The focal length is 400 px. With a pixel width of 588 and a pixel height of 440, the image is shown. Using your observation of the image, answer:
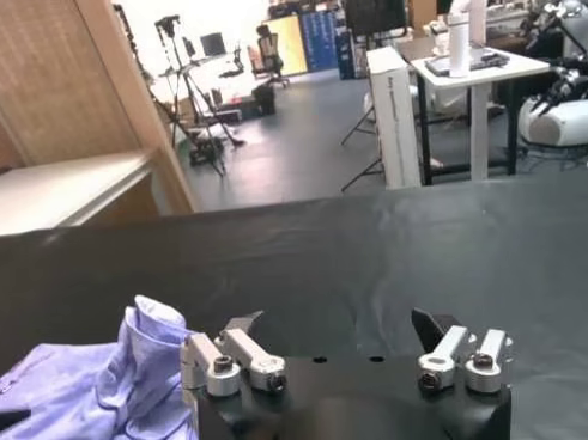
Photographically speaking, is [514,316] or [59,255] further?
[59,255]

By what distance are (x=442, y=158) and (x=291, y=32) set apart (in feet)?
12.637

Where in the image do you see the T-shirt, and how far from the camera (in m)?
(114,372), 0.342 m

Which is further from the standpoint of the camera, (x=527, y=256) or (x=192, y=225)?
(x=192, y=225)

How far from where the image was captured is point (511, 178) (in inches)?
24.08

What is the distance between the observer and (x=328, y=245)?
57.0 cm

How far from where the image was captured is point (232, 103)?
5263 millimetres

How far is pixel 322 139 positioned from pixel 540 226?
134.07 inches

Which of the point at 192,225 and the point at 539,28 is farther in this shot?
the point at 539,28

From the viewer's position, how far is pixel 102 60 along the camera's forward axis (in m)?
1.506

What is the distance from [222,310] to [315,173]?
265.3 centimetres

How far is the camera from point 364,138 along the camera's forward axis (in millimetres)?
3514

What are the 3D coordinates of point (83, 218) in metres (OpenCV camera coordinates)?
(-0.545, -0.004, 1.057)

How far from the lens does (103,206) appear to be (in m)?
1.138

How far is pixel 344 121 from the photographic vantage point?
13.598 feet

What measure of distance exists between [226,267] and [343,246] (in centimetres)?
17.2

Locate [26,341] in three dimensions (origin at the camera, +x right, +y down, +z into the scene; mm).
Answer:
(-353, 161, 541)

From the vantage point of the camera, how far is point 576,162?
2220 millimetres
